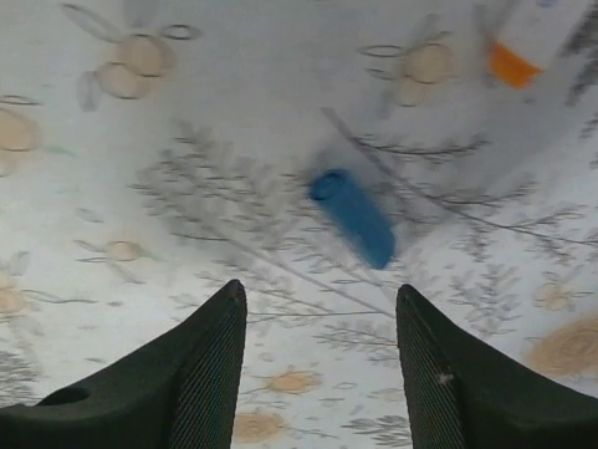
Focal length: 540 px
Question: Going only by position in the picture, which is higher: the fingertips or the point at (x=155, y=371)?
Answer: The fingertips

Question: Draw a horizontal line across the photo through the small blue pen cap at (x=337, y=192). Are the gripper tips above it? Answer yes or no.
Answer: No

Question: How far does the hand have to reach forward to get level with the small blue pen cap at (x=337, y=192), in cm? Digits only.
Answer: 1.1

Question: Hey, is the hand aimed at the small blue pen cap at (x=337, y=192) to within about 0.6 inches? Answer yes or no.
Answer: No

